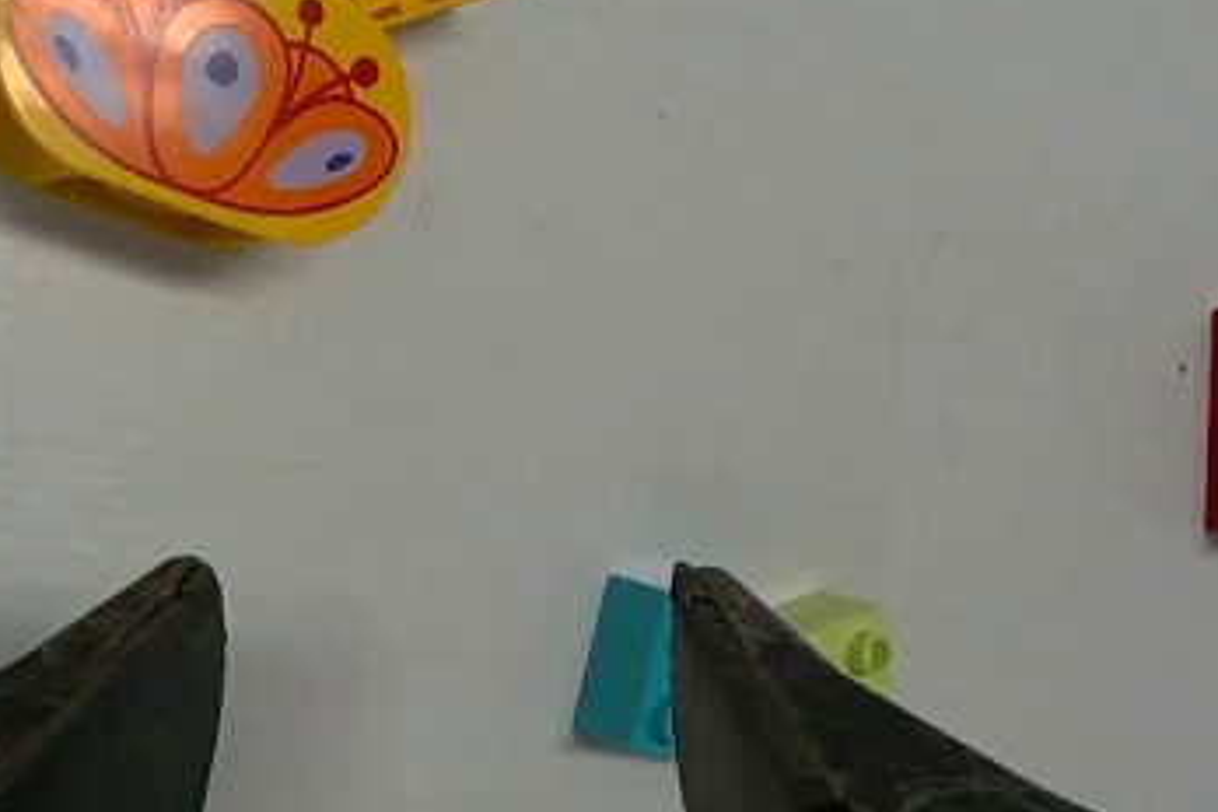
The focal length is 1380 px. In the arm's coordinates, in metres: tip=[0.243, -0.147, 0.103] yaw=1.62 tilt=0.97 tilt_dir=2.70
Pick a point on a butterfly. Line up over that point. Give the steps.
Butterfly: pixel (187, 85)
Going straight down, the gripper lands at: (147, 512)
Error right in the picture: about -0.005 m (as if seen from straight overhead; perspective puts the point's pixel right of the landing spot)
Error up in the picture: about 0.063 m
Picture right, in the arm's axes = (cos(yaw), sin(yaw)) = (cos(1.62), sin(1.62)) = (-0.049, 0.999)
Picture up, in the arm's axes = (-sin(yaw), cos(yaw)) = (-0.999, -0.049)
Move = error right * picture right + error up * picture up = -0.005 * (-0.049, 0.999) + 0.063 * (-0.999, -0.049) = (-0.063, -0.008) m
Goal = tip + move = (0.243, -0.147) + (-0.063, -0.008) = (0.180, -0.155) m
Length of the move = sqrt((-0.063)^2 + (-0.008)^2) = 0.064 m
Already lined up (within 0.02 m)? 0.064 >= 0.02, so no
